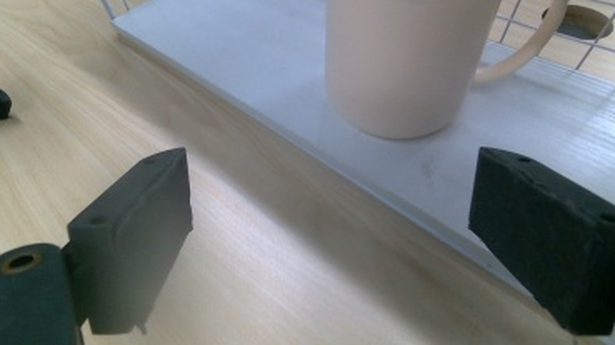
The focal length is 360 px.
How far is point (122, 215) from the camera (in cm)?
6.7
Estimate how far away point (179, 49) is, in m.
0.284
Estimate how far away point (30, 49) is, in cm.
32.9
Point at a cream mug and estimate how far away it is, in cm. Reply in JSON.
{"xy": [434, 12], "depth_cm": 14.3}
